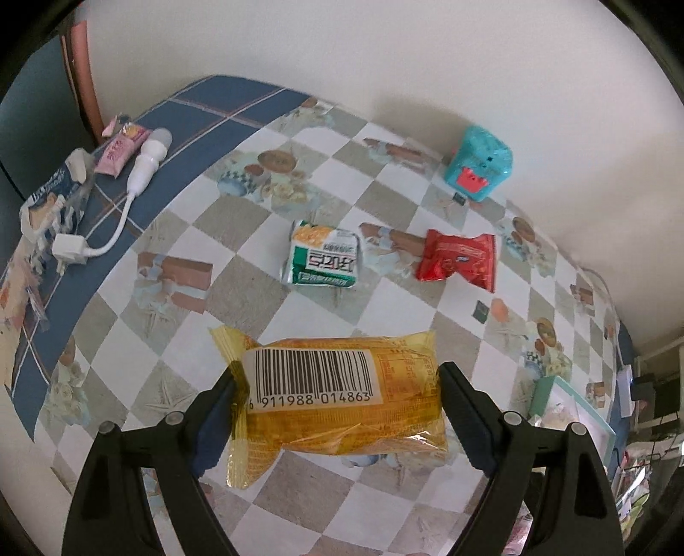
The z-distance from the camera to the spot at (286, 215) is 0.267 metres.
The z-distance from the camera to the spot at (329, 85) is 0.356 metres.
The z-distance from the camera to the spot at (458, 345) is 0.250 metres.
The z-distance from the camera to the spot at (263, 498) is 0.162 metres.
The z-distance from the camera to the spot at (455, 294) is 0.273 metres.
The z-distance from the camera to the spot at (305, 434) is 0.085 metres.
